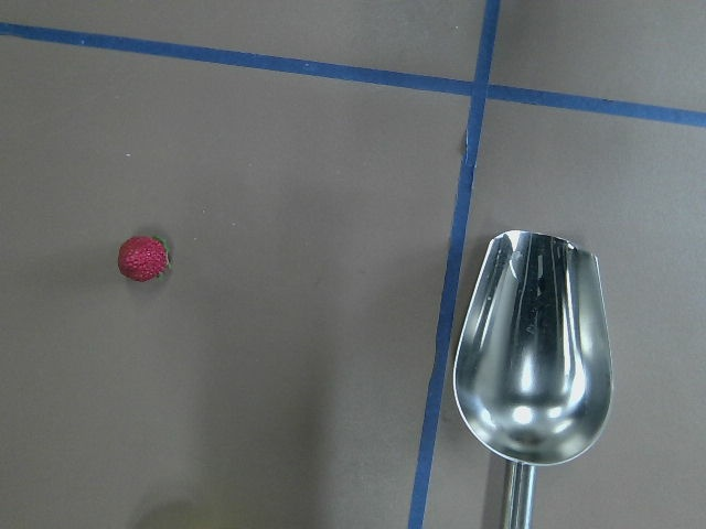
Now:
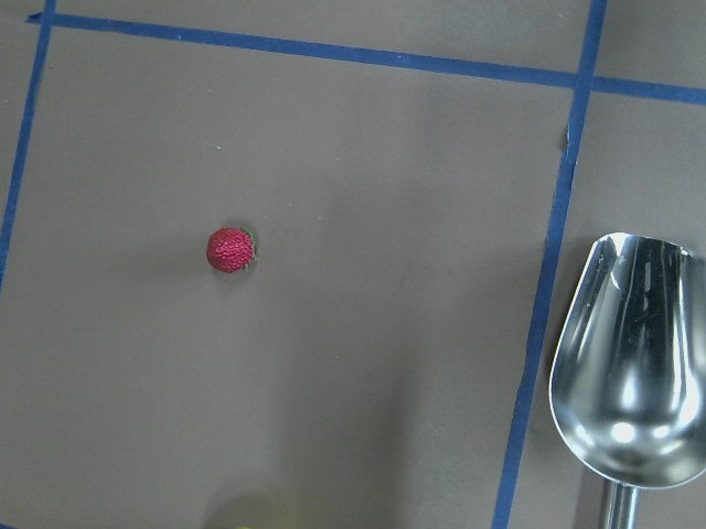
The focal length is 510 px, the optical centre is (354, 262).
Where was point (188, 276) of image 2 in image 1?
[100, 286]
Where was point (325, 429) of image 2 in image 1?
[247, 431]
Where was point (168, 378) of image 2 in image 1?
[83, 391]
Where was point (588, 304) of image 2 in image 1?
[488, 297]
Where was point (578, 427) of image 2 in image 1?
[483, 412]
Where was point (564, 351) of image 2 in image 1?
[467, 342]
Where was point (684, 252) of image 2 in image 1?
[570, 246]
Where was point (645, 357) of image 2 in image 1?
[541, 344]
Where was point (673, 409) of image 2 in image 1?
[565, 390]
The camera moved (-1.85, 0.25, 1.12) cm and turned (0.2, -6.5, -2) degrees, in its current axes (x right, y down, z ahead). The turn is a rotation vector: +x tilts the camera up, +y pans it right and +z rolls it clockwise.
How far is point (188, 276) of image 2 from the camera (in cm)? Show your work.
Same point in image 1: (100, 286)
Lens distortion: small
With the camera's turn undone = (100, 286) rotated by (-0.2, 6.5, 2) degrees = (168, 279)
Parallax in x = 168 - 188 = -20 px
Pixels from centre = 168 - 354 = -186 px
Depth = (focal length · move right - pixels from centre · move ahead) / parallax = (510 · (-1.85) - (-186) · 1.12) / (-20) = (-943.5 - (-208.32)) / (-20) = -735.18 / (-20) = 36.8 cm
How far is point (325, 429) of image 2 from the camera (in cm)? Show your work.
Same point in image 1: (247, 431)
Lens distortion: small
With the camera's turn undone = (247, 431) rotated by (-0.2, 6.5, 2) degrees = (300, 427)
Parallax in x = 300 - 325 = -25 px
Pixels from centre = 300 - 354 = -54 px
Depth = (focal length · move right - pixels from centre · move ahead) / parallax = (510 · (-1.85) - (-54) · 1.12) / (-25) = (-943.5 - (-60.48)) / (-25) = -883.02 / (-25) = 35.3 cm
